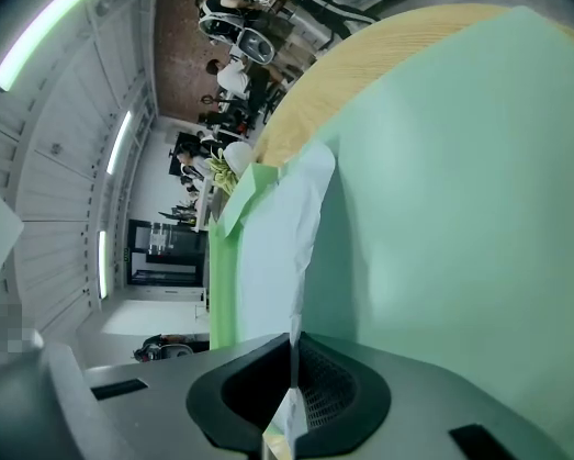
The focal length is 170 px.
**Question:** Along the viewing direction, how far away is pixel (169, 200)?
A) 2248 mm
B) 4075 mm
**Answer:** B

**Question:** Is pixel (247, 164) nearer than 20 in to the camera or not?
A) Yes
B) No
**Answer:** A

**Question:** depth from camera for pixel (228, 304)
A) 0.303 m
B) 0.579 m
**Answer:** A

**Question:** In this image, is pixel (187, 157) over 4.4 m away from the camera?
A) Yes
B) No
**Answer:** B

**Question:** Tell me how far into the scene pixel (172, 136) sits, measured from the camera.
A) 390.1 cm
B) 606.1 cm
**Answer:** A

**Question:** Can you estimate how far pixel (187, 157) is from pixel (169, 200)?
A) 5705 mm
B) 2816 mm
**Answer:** B

